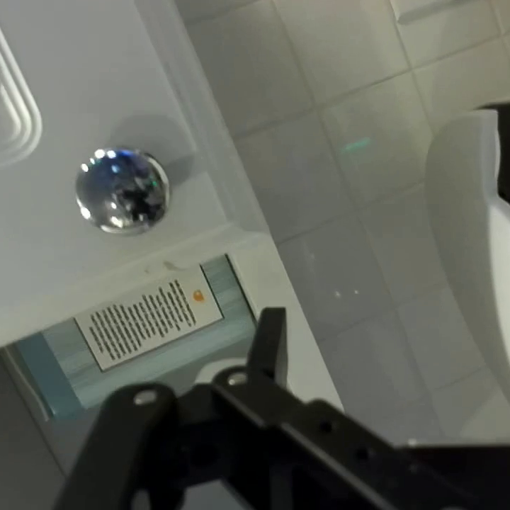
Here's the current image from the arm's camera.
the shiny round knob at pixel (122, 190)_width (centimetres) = 3.1
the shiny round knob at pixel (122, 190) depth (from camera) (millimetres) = 180
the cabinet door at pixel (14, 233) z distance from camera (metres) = 0.187
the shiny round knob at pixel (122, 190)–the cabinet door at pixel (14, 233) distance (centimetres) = 4.4
